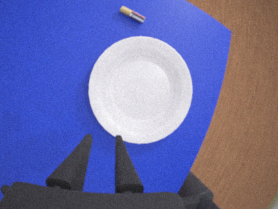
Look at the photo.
Estimate the sideways and vertical offset of the plate at pixel (140, 89) from the gripper's line of sight. Answer in m. right by 0.058, then up by 0.023
Range to the plate at pixel (140, 89)? Answer in m. Leave out the unit. 0.279
